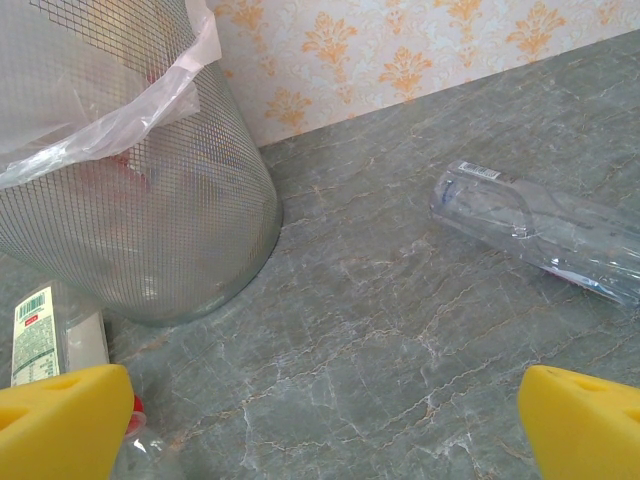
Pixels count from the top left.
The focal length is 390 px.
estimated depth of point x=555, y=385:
80 millimeters
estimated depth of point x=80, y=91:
189 millimeters
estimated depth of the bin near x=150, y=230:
278 millimeters
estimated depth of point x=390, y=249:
348 millimeters
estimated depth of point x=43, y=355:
308 millimeters
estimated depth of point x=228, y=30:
402 millimeters
